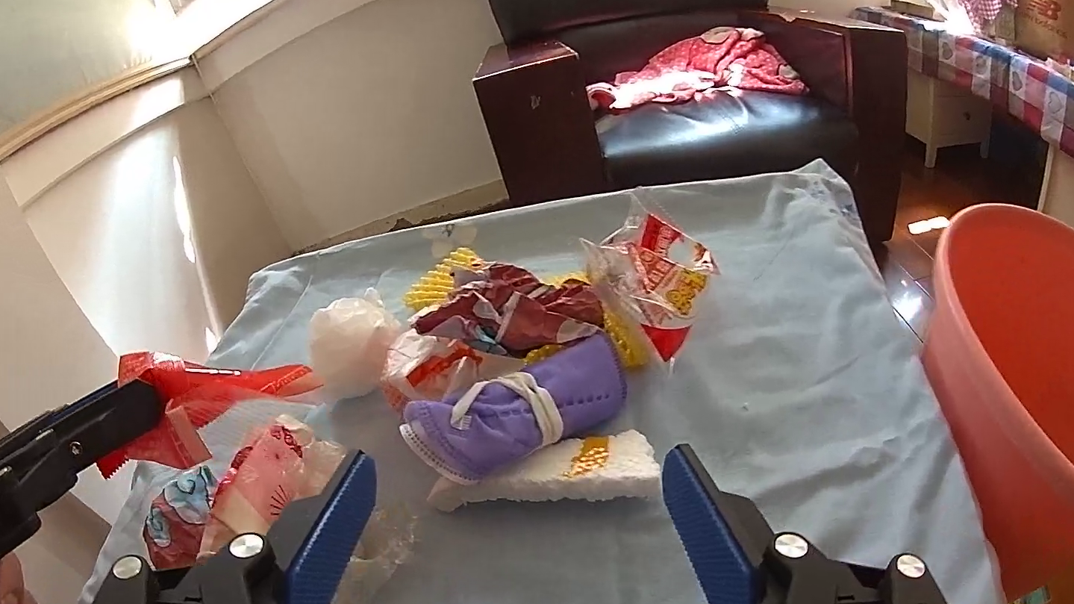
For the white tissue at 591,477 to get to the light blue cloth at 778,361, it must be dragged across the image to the right.
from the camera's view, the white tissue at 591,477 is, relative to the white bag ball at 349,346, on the right.
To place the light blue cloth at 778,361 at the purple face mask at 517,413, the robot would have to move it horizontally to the left in the image.
